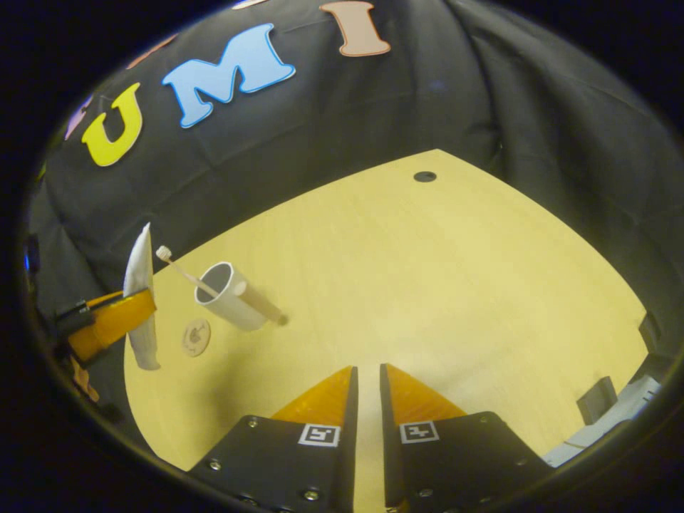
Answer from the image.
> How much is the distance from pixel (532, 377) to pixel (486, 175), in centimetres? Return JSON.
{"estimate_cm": 48.1}
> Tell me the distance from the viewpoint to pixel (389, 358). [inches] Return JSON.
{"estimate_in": 9.6}
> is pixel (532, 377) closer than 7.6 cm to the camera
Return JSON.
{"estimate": false}
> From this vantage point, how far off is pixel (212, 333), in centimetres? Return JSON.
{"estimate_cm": 36.5}
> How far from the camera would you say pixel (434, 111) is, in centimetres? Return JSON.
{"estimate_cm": 53.8}
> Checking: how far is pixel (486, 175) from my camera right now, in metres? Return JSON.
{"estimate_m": 0.425}
